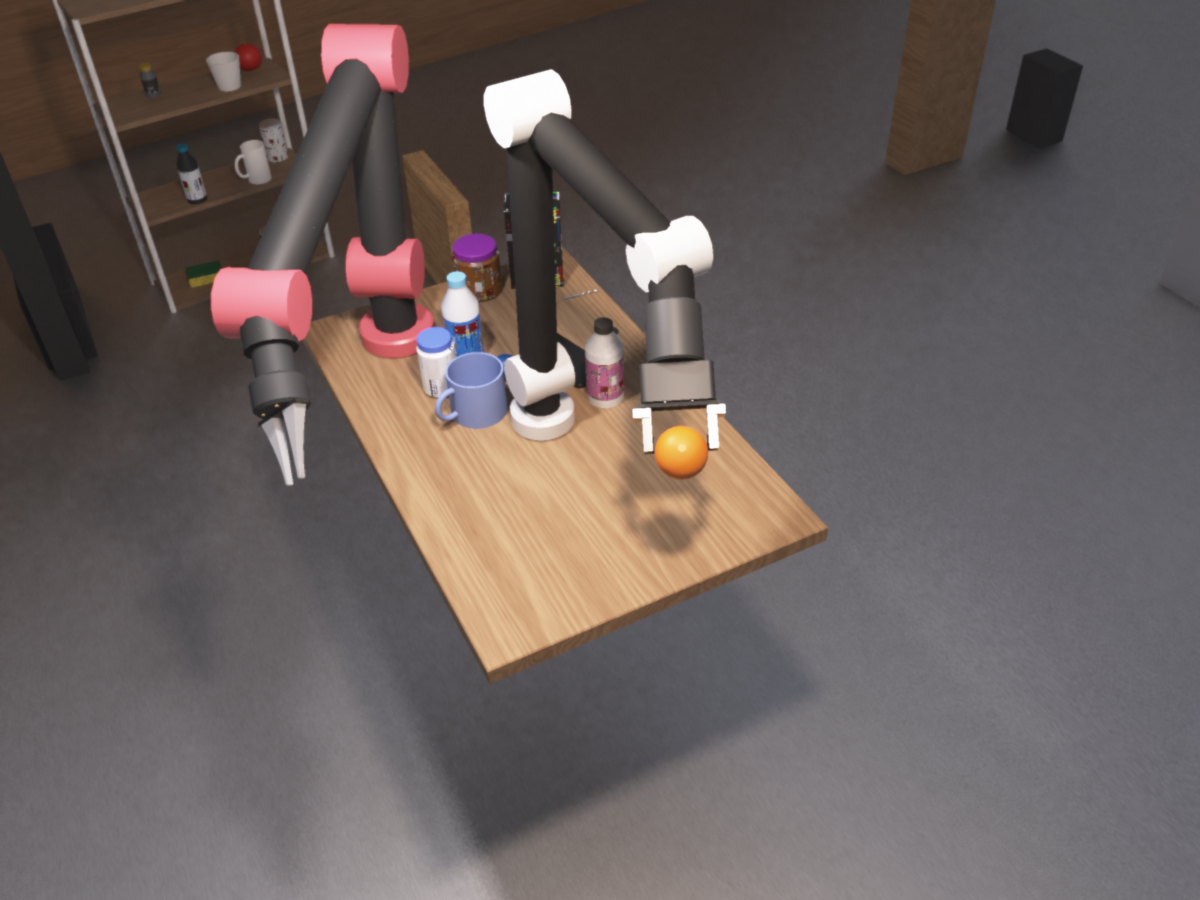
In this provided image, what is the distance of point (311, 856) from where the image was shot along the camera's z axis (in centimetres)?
211.1

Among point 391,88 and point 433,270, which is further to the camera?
point 433,270

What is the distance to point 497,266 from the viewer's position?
2.029 m

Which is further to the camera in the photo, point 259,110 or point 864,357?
point 259,110

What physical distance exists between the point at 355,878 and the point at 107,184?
118.20 inches

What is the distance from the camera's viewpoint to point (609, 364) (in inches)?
69.30

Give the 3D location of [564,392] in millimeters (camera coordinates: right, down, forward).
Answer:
(-57, -92, 1796)

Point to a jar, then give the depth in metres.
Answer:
(478,264), 1.998 metres

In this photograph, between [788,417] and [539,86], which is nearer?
[539,86]

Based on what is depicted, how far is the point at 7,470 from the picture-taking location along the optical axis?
2942mm

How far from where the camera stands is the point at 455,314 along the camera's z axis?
182.3 cm

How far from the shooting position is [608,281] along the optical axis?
3535 mm

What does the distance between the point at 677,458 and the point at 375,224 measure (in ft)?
2.445

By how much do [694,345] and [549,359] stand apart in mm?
352

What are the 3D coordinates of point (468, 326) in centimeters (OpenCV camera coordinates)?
(-21.7, -20.4, 184.2)

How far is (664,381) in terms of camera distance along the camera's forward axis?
139.3 cm

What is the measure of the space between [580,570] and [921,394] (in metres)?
1.805

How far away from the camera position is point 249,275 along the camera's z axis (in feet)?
5.059
